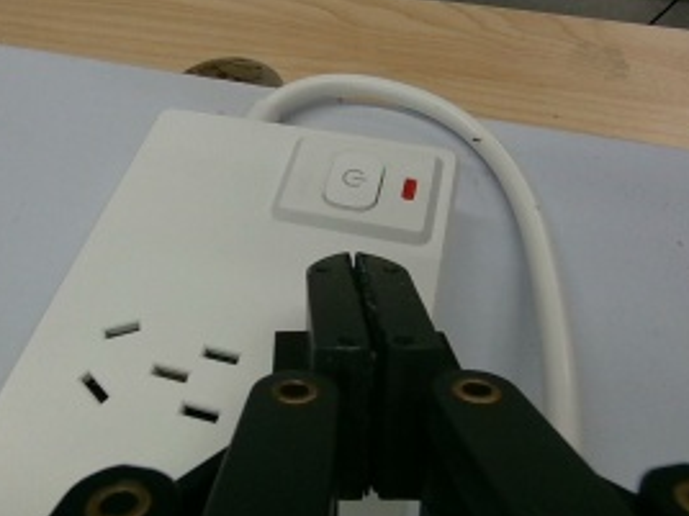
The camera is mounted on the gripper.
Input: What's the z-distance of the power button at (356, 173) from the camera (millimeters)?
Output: Roughly 141 mm.
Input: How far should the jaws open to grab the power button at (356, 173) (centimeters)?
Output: About 1.2 cm.
